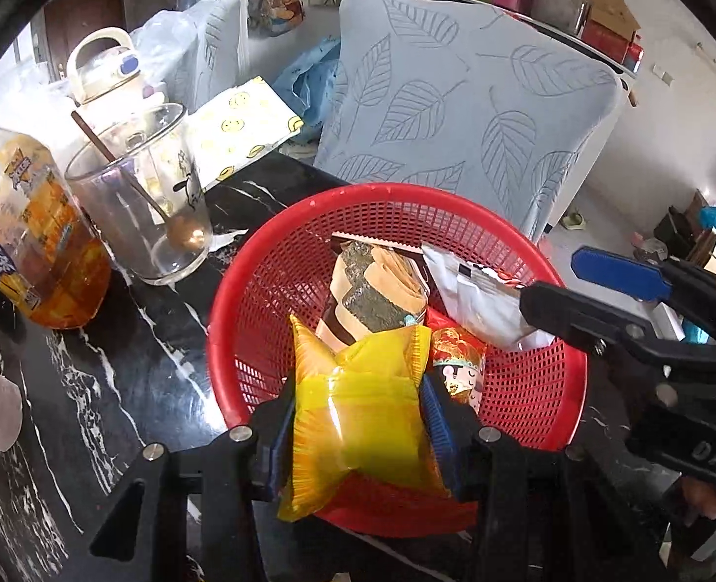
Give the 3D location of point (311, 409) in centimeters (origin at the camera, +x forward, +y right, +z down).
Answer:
(7.9, -1.3, 3.3)

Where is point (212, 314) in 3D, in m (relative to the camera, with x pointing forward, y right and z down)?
(0.118, -0.062, 0.010)

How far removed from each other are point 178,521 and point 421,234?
17.9cm

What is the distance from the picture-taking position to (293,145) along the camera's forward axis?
56.24 inches

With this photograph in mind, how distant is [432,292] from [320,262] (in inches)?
2.66

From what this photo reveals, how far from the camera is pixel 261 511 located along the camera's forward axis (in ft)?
0.388

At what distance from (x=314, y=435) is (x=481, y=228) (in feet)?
0.478

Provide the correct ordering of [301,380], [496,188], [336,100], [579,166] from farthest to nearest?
[579,166], [336,100], [496,188], [301,380]

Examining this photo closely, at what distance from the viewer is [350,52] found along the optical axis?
1.236 feet

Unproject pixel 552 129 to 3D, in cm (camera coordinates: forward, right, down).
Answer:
(30.6, 26.4, -22.4)

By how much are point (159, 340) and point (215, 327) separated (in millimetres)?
90

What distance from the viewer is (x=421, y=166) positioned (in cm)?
42.2

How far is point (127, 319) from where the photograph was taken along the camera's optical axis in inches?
6.76

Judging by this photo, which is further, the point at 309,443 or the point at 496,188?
the point at 496,188

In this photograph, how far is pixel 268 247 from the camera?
0.487 ft

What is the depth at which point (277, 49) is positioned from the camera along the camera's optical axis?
1.334m

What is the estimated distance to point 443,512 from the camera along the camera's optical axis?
0.083m

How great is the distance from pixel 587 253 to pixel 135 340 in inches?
11.03

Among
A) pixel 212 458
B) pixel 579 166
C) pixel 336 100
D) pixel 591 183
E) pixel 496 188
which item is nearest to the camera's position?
pixel 212 458

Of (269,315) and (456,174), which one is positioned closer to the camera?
(269,315)

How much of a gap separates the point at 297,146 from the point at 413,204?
1.490 m

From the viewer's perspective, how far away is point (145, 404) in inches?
5.59

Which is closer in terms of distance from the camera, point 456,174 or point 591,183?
point 456,174
